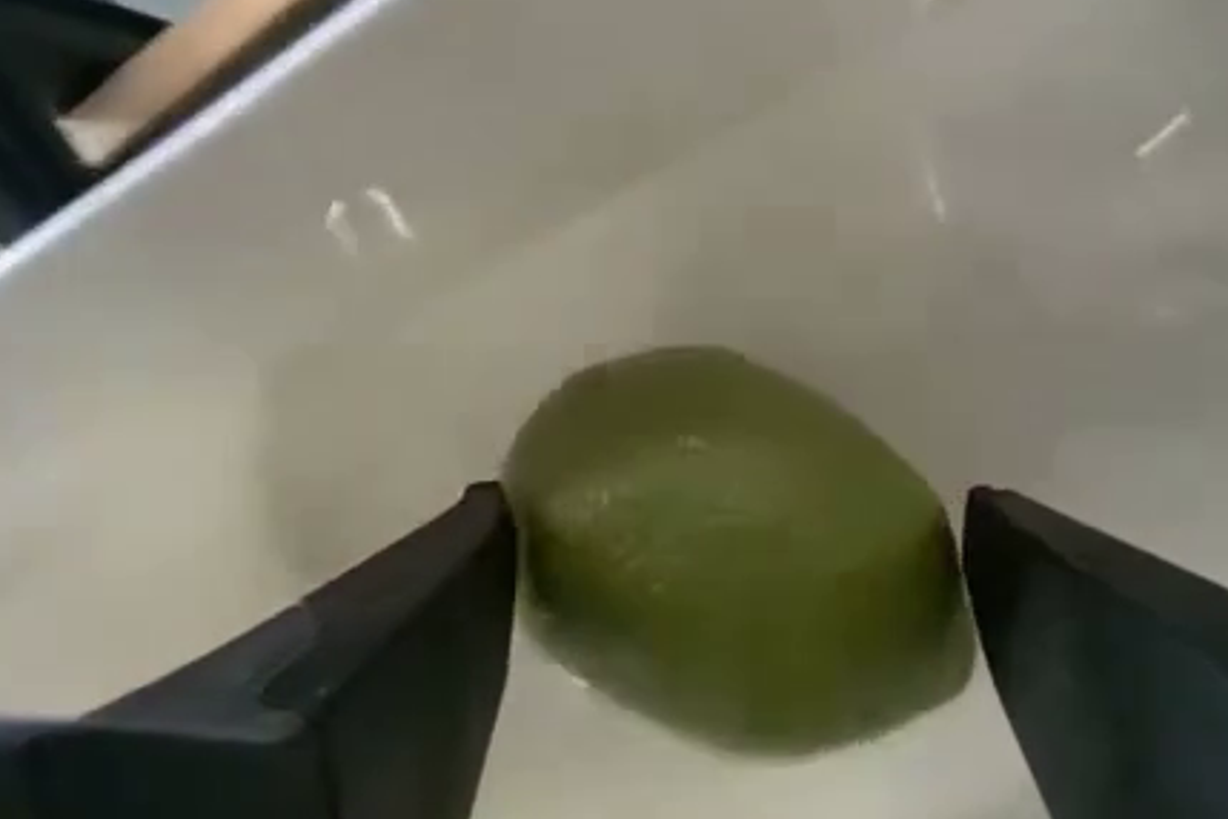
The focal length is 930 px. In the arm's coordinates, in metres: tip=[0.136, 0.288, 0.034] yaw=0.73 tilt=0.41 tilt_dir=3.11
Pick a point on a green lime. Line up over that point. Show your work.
Green lime: pixel (734, 585)
Where the gripper would land: (746, 526)
Offset right in the picture ≈ 0.002 m
Offset up in the picture ≈ -0.004 m
Picture right, in the arm's axes = (cos(yaw), sin(yaw)) = (cos(0.73), sin(0.73)) = (0.745, 0.667)
Picture up, in the arm's axes = (-sin(yaw), cos(yaw)) = (-0.667, 0.745)
Move = offset right × picture right + offset up × picture up = 0.002 × (0.745, 0.667) + (-0.004) × (-0.667, 0.745) = (0.004, -0.002) m
Goal = tip + move = (0.136, 0.288) + (0.004, -0.002) = (0.140, 0.286) m
Distance to move = √(0.004² + (-0.002)²) = 0.004 m
Lined up before the move (within 0.02 m)? 0.004 < 0.02, so yes
